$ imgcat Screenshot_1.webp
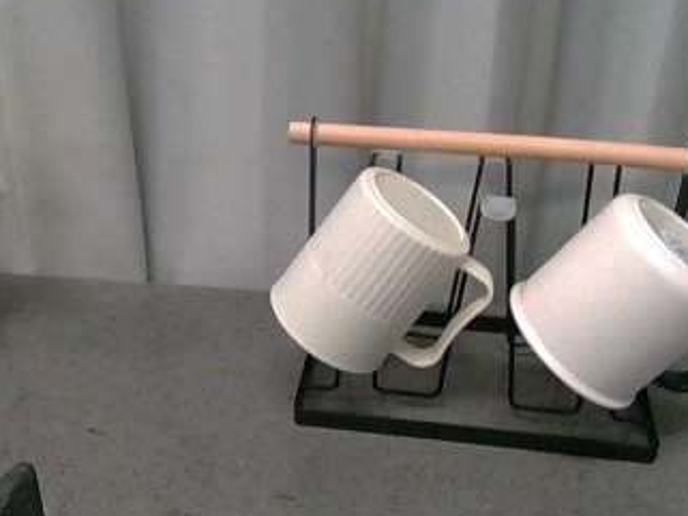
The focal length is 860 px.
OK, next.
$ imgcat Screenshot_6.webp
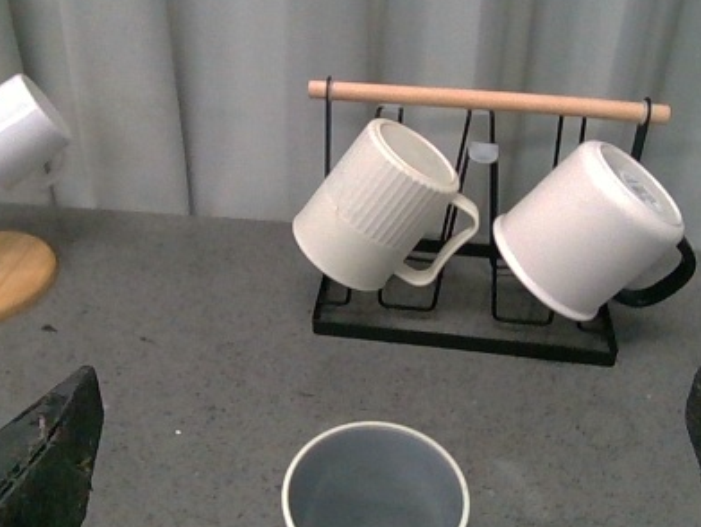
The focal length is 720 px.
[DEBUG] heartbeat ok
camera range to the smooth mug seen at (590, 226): 44.5 cm
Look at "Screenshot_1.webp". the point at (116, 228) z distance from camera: 67.5 cm
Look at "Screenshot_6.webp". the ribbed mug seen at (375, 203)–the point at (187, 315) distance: 19.4 cm
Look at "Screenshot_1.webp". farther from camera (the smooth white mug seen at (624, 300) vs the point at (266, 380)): the point at (266, 380)
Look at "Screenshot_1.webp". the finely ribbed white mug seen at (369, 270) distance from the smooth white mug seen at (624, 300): 13.4 cm
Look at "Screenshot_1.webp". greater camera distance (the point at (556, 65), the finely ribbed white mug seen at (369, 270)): the point at (556, 65)
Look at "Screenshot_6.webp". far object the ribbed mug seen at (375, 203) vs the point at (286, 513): the ribbed mug seen at (375, 203)
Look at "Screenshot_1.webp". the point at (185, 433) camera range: 53.4 cm
